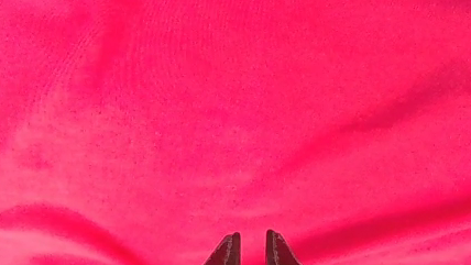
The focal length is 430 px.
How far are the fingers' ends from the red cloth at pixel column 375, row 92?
I'd put it at 8.5 centimetres.
